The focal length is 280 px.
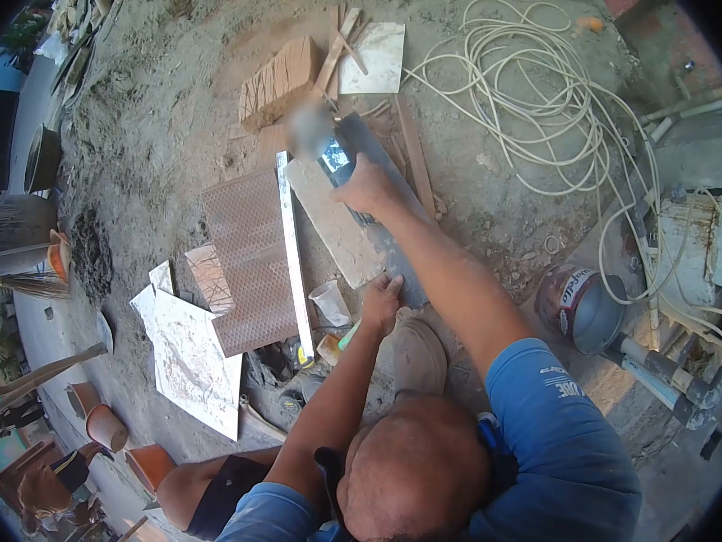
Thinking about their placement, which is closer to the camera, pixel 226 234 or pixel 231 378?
pixel 226 234

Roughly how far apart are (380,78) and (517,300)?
61.0 centimetres

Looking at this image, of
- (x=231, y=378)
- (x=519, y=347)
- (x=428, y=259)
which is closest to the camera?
(x=519, y=347)

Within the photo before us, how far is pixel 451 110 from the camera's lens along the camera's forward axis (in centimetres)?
53.3

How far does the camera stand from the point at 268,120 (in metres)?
0.612

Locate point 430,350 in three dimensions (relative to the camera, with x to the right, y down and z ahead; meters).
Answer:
(0.142, 0.163, 0.542)

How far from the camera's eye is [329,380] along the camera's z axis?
382 millimetres

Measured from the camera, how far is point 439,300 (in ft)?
1.125

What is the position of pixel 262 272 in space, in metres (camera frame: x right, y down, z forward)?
(-0.223, 0.004, 0.606)

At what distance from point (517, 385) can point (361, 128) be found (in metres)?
0.507

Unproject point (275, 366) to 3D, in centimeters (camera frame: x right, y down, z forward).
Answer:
(-20.5, 23.0, 62.3)

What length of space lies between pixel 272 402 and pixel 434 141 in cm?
79.8

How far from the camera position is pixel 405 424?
19.9 centimetres

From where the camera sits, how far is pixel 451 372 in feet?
1.854

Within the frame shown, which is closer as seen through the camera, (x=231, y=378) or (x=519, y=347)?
(x=519, y=347)

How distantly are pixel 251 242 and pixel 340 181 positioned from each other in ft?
0.898

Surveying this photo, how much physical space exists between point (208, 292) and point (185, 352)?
273mm

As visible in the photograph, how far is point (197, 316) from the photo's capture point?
2.282 feet

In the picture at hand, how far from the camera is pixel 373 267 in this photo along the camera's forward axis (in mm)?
536

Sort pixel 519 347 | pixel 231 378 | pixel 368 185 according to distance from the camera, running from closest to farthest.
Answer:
pixel 519 347, pixel 368 185, pixel 231 378

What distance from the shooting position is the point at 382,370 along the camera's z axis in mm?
630

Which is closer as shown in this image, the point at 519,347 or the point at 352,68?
the point at 519,347

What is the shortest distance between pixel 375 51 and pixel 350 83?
134mm
